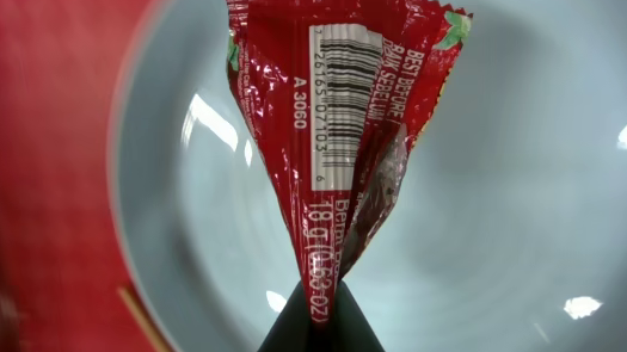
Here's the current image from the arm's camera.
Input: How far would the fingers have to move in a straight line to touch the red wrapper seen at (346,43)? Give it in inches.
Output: It's 2.4 in.
